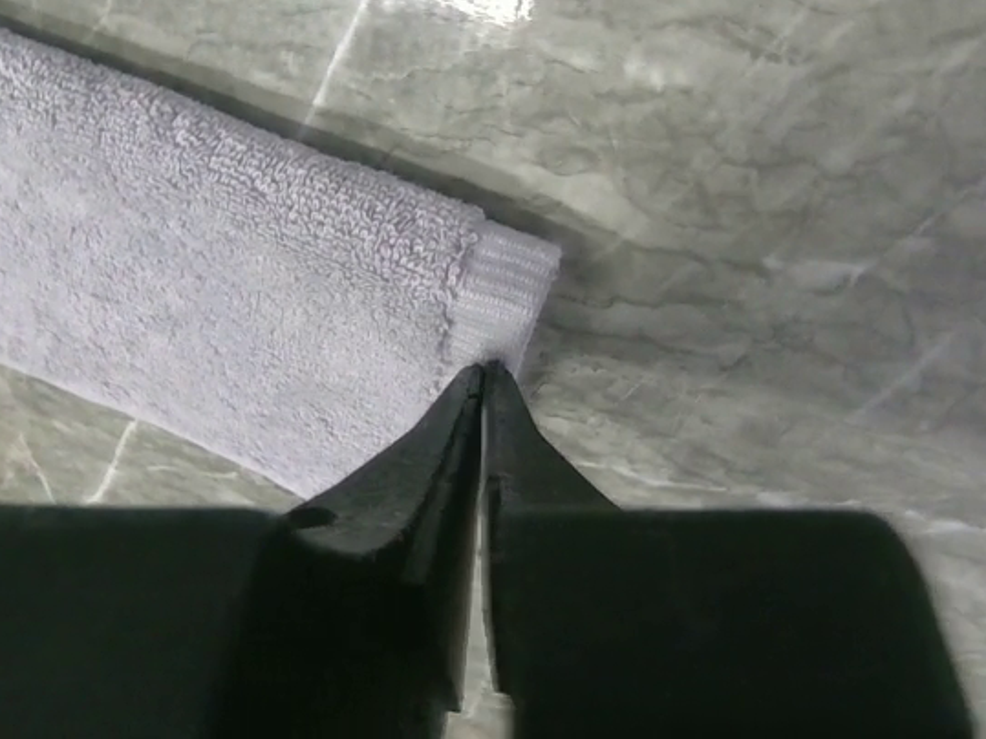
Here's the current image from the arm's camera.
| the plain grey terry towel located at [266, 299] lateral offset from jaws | Left 0.053 metres |
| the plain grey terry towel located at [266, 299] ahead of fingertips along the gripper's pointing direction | 0.028 metres |
